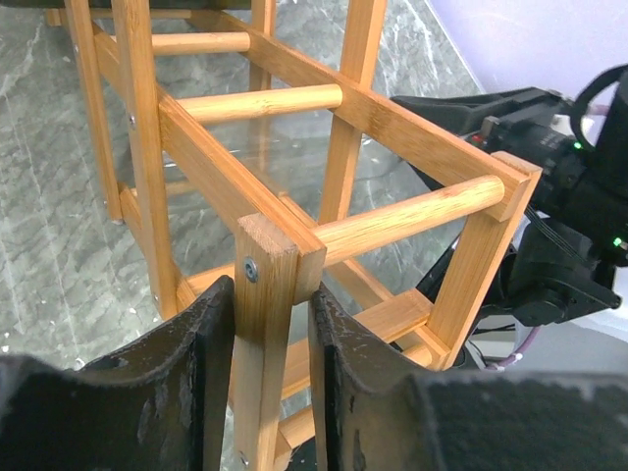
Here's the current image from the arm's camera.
**How far do the arm's fingertips sit from the post at (x=266, y=249), in mm?**
46 mm.

